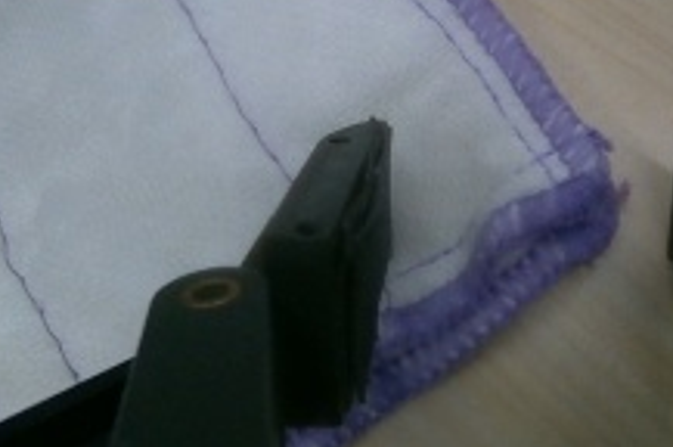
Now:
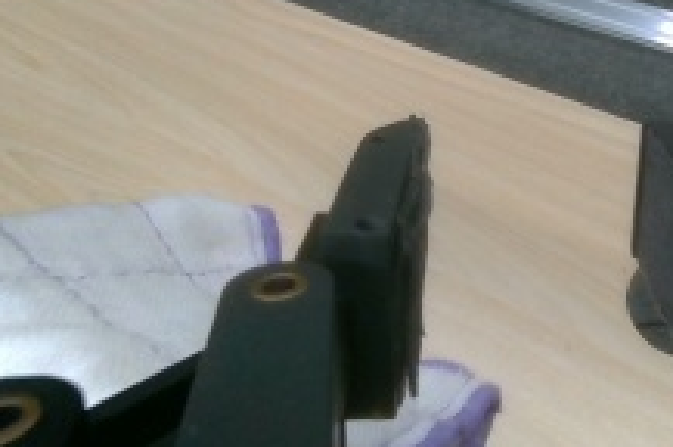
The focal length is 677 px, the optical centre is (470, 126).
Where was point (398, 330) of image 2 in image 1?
on the gripper
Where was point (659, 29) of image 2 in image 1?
out of view
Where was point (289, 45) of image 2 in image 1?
out of view
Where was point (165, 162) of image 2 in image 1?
out of view
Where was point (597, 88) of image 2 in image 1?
out of view
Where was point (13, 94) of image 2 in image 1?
out of view
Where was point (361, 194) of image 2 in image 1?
on the gripper
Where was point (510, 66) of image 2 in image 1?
out of view
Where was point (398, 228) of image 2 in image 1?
on the gripper
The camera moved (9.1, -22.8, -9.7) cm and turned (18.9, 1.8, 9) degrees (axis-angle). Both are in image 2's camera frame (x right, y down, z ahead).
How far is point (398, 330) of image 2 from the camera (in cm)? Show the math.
Match in image 1: it moves with the camera, so can't triangulate
Depth by eye ≈ 7.5 cm
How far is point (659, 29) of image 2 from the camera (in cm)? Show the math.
Match in image 1: out of view, so can't triangulate
Depth by eye ≈ 118.5 cm
